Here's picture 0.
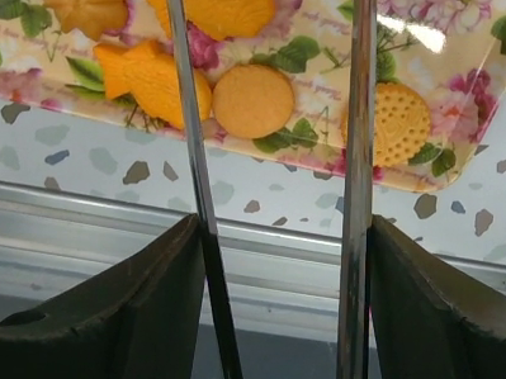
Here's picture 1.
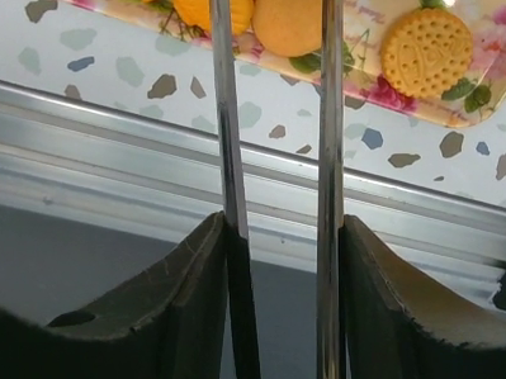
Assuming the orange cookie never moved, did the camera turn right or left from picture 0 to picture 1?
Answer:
Left
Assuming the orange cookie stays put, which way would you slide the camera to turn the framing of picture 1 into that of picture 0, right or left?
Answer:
Right
